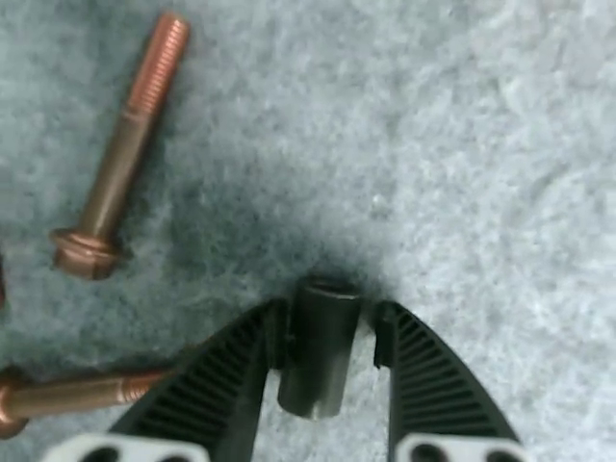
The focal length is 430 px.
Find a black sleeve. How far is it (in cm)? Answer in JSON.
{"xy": [318, 362], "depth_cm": 10.6}
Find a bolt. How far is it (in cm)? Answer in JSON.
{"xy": [120, 160], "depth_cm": 11.4}
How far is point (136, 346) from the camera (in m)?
0.126
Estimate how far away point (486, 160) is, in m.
0.111
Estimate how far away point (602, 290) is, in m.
0.112
